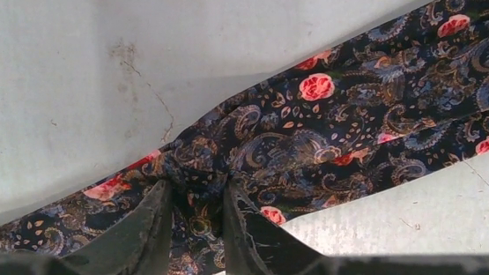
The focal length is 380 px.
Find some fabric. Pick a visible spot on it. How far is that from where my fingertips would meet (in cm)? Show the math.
Where the fingertips would meet: pixel (197, 188), depth ≈ 14.9 cm
Fabric: pixel (446, 85), depth ≈ 13.9 cm
Forward = object depth − fingertip depth = 13.9 − 14.9 = -1.0 cm
Right of the fingertips ≈ 9.2 cm
Down from the fingertips ≈ -3.9 cm
Straight-line distance = √(forward² + right² + down²) = √((-1.0)² + 9.2² + (-3.9)²) = 10.0 cm
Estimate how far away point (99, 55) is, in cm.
14.3
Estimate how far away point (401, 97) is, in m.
0.14
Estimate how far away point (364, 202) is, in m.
0.16
